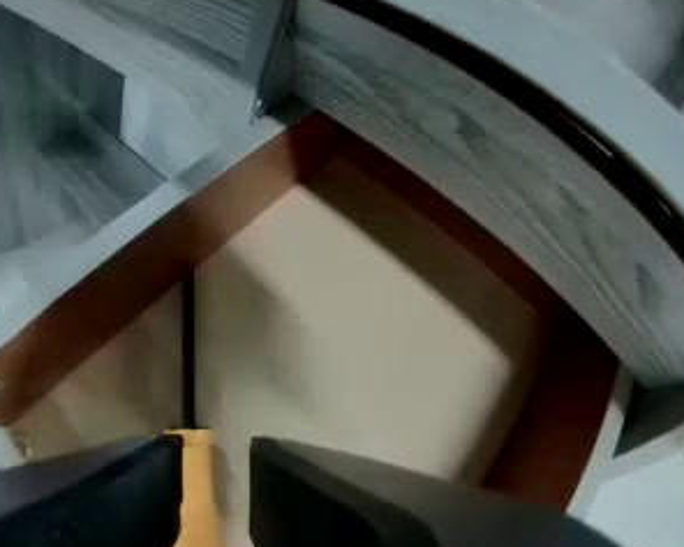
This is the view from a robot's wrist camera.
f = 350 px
The range from the camera to pixel column 28, row 95 is 16.9 inches.
Measured from the camera, the farther of the open drawer @ column 400, row 303 and pixel column 430, row 58 is the open drawer @ column 400, row 303.
Along the camera's viewing axis, pixel column 153, row 137 is 22.5 inches out.
Between pixel column 497, row 227 and pixel column 324, row 130, the one that comes first in depth is pixel column 497, row 227.
Between pixel column 276, row 125 and pixel column 382, row 162, the one that comes first in depth is pixel column 276, row 125.
Measured in 3D, the distance from pixel column 497, row 227 to the open drawer @ column 400, row 303 is 2.5 inches.
